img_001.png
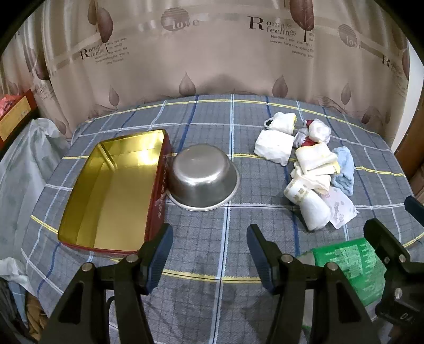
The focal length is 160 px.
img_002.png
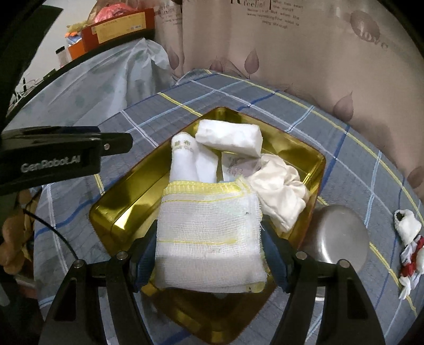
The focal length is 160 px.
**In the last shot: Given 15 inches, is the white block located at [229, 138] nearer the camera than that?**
Yes.

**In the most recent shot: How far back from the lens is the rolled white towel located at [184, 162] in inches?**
6.5

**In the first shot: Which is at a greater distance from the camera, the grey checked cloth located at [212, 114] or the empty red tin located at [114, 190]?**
grey checked cloth

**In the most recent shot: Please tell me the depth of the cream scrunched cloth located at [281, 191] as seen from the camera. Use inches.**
5.3

